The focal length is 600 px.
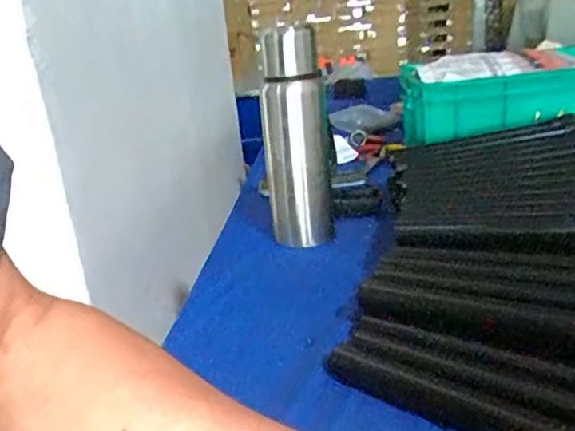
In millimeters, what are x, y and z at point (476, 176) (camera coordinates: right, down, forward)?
(244, -50, 775)

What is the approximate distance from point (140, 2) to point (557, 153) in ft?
2.70

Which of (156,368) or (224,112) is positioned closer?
(156,368)

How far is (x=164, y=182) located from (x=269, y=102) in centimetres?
83.2

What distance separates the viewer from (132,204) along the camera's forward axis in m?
1.36

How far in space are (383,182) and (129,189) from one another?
2.480ft

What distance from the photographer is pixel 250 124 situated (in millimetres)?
1831

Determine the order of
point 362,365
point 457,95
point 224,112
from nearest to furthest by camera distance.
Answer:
point 362,365
point 457,95
point 224,112

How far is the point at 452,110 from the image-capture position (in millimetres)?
822

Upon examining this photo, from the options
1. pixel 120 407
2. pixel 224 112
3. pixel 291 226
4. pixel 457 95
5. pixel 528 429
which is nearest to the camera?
pixel 120 407

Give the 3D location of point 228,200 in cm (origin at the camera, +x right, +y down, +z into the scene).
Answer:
(-14.6, -3.6, 147.2)

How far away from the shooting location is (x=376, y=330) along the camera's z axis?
1.494ft

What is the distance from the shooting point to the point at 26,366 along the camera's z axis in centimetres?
30.0

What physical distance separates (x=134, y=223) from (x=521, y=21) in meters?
1.62

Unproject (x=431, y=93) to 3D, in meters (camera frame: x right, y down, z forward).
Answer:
(0.200, -0.169, 0.830)

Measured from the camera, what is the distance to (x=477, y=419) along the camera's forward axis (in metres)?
0.35

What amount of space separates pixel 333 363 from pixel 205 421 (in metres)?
0.16

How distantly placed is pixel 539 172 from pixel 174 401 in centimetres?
61.6

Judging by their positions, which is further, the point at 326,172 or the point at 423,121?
the point at 423,121

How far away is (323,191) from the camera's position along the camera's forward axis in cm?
69.4

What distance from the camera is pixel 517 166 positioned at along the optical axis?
0.75m

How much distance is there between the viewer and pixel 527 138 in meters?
0.74
